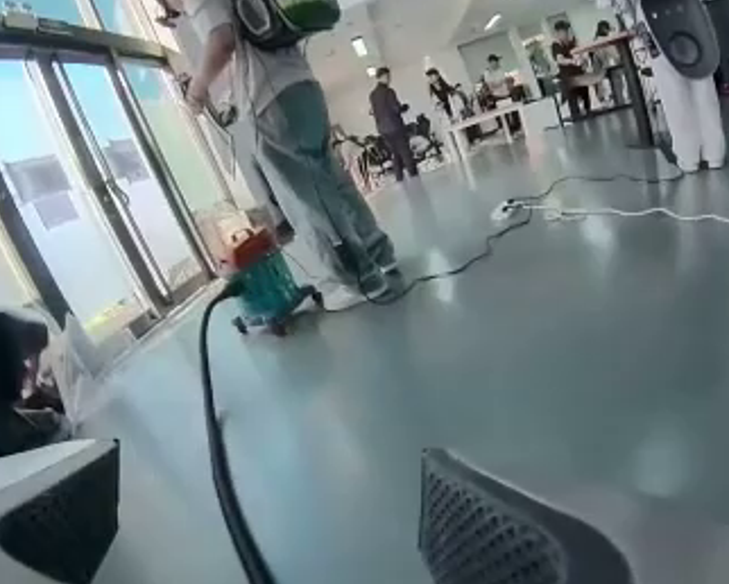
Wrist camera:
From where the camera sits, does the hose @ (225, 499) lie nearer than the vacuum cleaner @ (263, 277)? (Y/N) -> Y.
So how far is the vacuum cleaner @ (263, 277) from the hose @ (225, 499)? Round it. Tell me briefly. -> Around 3 ft, point to point.
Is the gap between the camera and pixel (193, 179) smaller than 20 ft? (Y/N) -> Y.
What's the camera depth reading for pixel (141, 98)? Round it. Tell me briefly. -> 9 ft, roughly.
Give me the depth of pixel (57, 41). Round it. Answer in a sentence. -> Its depth is about 5 ft.
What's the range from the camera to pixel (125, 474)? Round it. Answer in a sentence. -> The depth is 3 ft.
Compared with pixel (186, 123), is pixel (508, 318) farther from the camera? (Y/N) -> N.
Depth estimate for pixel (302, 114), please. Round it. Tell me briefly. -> 4 ft or so.
